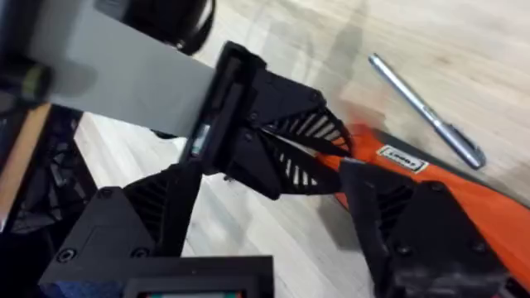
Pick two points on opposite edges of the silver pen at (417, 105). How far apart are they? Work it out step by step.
True size ≈ 14.1 cm
Edge pixels: (368, 60), (483, 165)
Size in the image = √((483 - 368)² + (165 - 60)²) = 156 px
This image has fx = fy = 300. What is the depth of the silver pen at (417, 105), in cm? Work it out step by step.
Distance = focal length × true size / size in the image = 300 × 14.1 / 156 = 27.1 cm
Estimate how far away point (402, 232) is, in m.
0.12
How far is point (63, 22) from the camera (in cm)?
14.6
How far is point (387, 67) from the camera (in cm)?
29.7
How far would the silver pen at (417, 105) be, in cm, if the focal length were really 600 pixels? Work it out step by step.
Distance = focal length × true size / size in the image = 600 × 14.1 / 156 = 54.2 cm
